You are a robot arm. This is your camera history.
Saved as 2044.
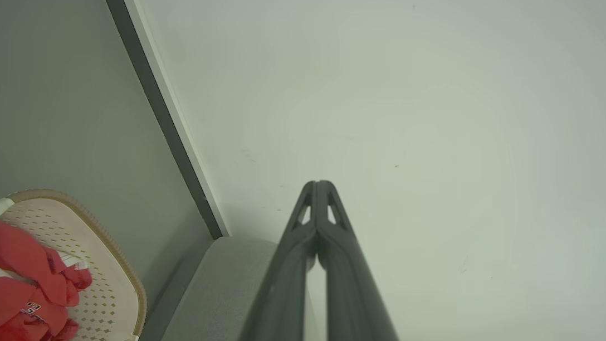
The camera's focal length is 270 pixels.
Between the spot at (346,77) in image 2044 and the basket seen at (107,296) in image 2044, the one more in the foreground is the basket seen at (107,296) in image 2044.
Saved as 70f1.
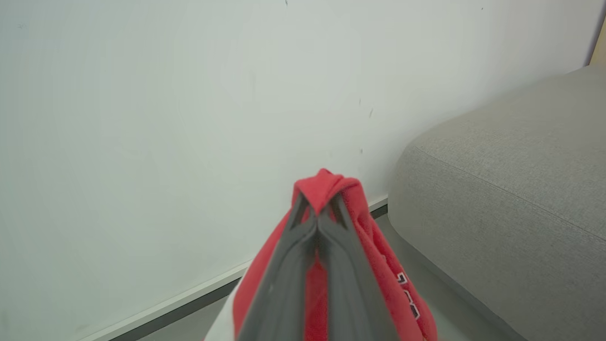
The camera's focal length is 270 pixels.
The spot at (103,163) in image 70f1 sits 43.3 centimetres from the camera.
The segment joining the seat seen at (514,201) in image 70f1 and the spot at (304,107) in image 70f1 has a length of 40.0 centimetres.
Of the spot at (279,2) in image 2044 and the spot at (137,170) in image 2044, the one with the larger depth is the spot at (137,170) in image 2044.
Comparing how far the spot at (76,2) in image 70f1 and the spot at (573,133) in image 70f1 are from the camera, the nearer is the spot at (76,2) in image 70f1.
